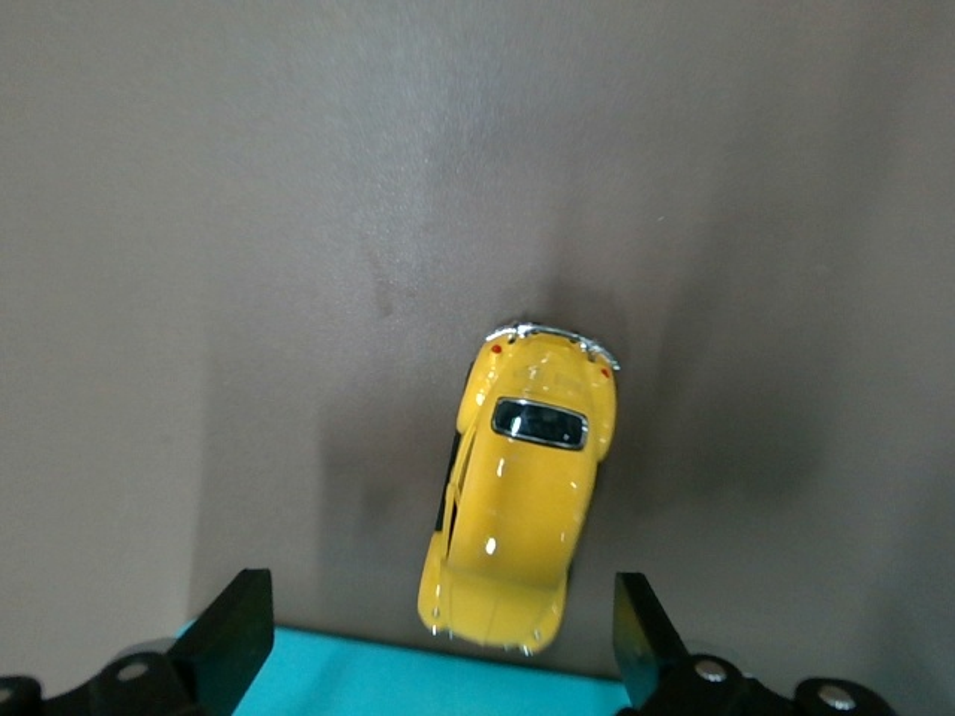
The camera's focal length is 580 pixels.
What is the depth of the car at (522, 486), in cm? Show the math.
True size ≈ 3.9 cm
Edges: (449, 470), (590, 502)
Size in pixels = √((590 - 449)² + (502 - 470)²) = 145 px
Distance from the camera = focal length · true size / size in pixels = 580 · 3.9 / 145 = 15.6 cm
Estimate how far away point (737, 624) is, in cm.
19.8
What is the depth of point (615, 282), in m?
0.173
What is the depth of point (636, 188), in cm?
16.6
